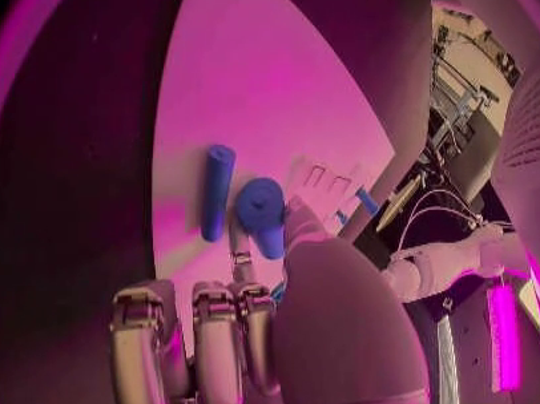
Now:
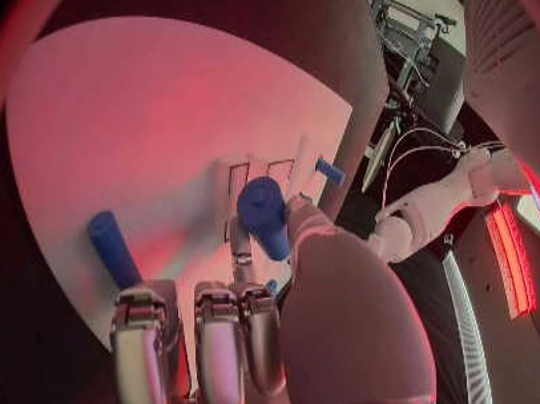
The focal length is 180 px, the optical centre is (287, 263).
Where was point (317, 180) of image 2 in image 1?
[354, 203]
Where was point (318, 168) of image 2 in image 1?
[358, 194]
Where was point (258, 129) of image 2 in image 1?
[334, 145]
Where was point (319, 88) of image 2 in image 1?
[379, 130]
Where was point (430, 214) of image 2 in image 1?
[439, 269]
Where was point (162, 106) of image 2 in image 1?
[292, 95]
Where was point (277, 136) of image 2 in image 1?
[343, 156]
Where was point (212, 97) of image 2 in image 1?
[320, 107]
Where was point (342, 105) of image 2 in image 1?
[389, 149]
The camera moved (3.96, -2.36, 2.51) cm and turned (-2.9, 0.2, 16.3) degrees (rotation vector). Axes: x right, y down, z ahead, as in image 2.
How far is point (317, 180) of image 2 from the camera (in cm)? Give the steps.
Same point in image 1: (354, 203)
Lens distortion: too large to triangulate
Depth by eye ≈ 29.4 cm
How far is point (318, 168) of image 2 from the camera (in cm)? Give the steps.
Same point in image 1: (358, 194)
Lens distortion: too large to triangulate
Depth by eye ≈ 24.1 cm
